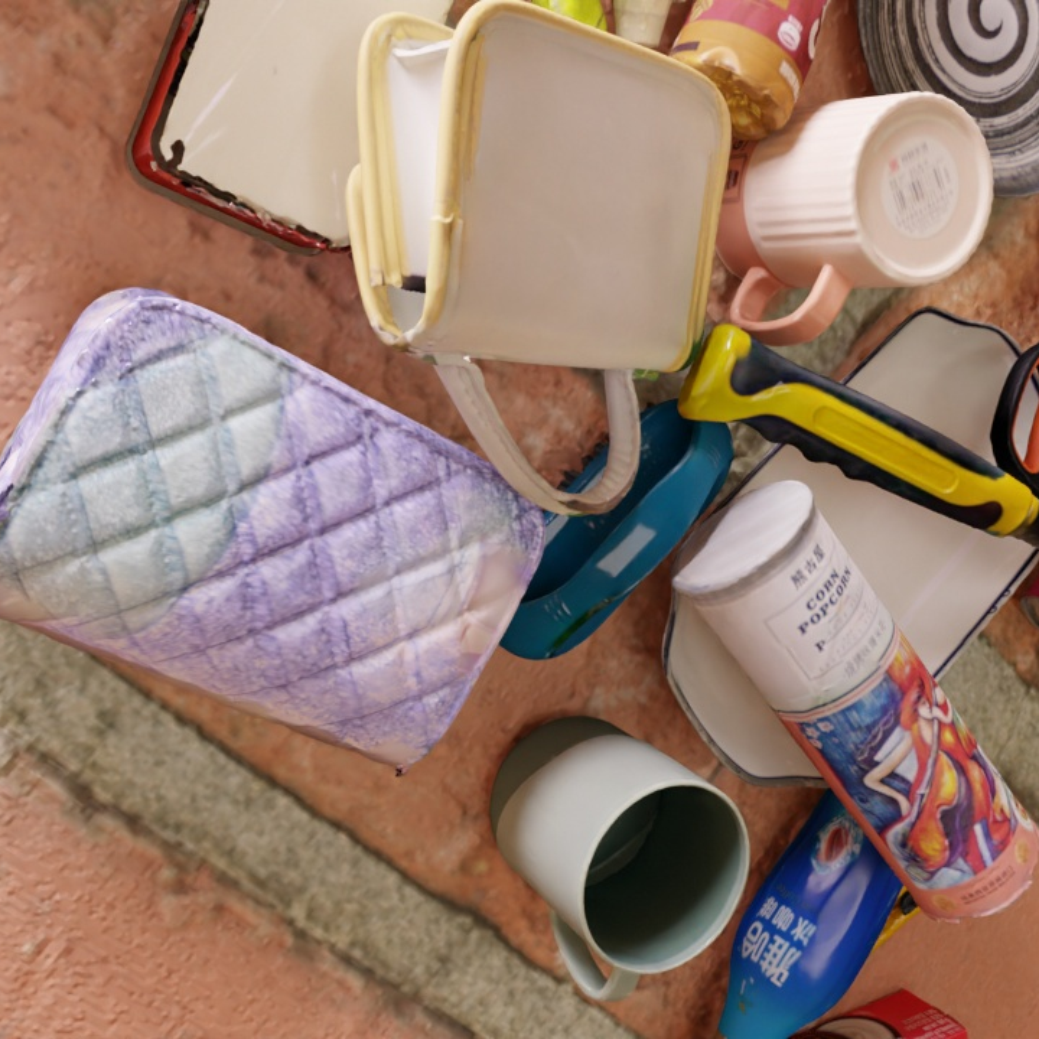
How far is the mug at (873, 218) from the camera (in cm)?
58.5
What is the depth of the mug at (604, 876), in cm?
58.8
